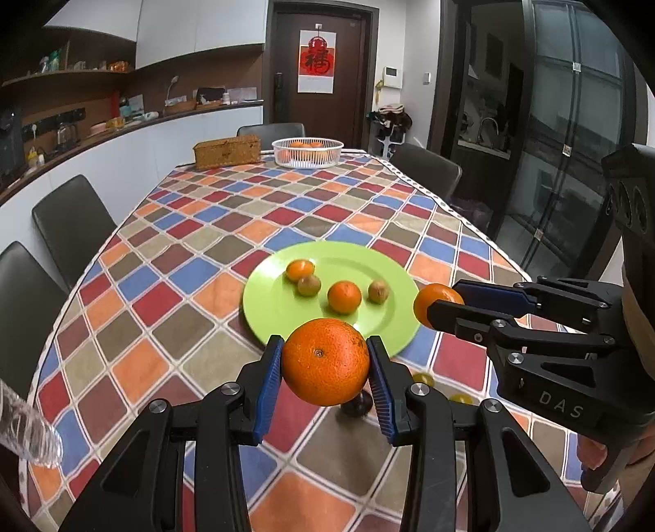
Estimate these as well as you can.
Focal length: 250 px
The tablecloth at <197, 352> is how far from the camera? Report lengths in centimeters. 24.7 cm
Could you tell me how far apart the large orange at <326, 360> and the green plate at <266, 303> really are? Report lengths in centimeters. 20.9 cm
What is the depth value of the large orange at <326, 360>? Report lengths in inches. 3.8 in
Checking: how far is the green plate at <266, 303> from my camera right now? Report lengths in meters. 0.293 m
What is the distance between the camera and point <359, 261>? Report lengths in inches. 14.4 in
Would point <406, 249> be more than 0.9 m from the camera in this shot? no
